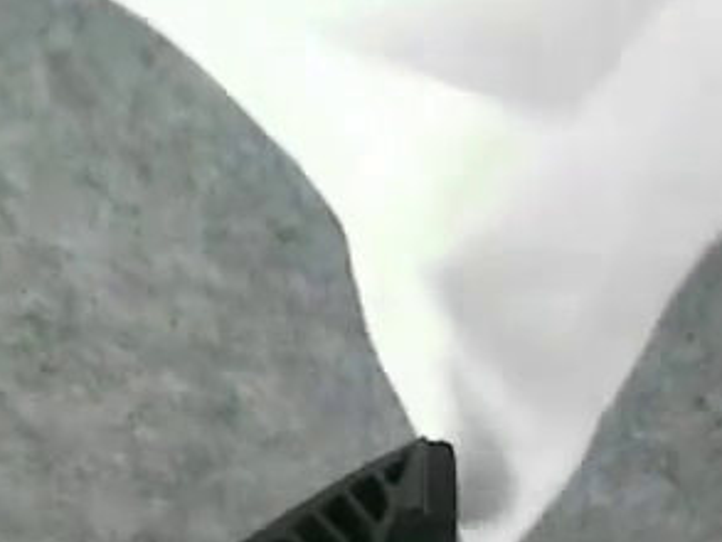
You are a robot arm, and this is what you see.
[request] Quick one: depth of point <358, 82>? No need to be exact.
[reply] Point <358, 82> is at a depth of 0.15 meters.
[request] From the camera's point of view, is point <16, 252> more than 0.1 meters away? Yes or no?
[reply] Yes.
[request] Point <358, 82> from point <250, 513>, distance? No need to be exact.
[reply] A straight line from point <358, 82> to point <250, 513> would be 0.10 meters long.
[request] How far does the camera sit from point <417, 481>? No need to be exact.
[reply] Along the camera's viewing axis, point <417, 481> is 0.13 meters out.
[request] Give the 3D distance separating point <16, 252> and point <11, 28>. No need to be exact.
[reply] The 3D distance between point <16, 252> and point <11, 28> comes to 0.04 meters.
